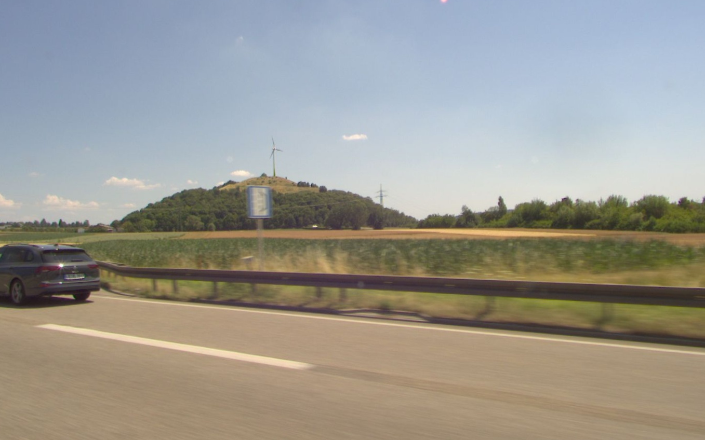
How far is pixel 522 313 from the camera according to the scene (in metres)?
9.28

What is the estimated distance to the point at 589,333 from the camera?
8247 millimetres

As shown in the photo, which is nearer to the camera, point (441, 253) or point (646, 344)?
point (646, 344)

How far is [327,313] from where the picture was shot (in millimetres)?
10851

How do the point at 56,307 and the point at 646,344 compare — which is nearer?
the point at 646,344

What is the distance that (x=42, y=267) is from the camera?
11.7 m

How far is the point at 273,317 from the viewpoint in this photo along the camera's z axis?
1021 cm

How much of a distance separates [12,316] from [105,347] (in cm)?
454

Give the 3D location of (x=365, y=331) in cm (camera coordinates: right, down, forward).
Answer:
(22, 185, 873)

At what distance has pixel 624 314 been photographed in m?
8.90

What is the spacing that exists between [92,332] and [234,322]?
241cm

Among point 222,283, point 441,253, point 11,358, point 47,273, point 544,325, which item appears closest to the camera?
point 11,358

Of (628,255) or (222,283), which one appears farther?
(628,255)

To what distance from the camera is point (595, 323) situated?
8605 millimetres

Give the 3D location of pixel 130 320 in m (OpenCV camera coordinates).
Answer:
(-4.36, 1.90, 9.88)

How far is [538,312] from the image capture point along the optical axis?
9.51 m

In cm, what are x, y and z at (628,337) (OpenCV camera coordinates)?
(428, 175, 793)

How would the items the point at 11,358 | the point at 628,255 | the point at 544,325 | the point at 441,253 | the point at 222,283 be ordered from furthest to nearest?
the point at 628,255 > the point at 441,253 > the point at 222,283 > the point at 544,325 > the point at 11,358

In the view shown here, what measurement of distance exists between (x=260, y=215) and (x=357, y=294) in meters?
3.76

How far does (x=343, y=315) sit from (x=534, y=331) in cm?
386

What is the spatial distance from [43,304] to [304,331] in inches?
271

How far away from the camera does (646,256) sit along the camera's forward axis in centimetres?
1957

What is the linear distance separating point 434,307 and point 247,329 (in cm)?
374
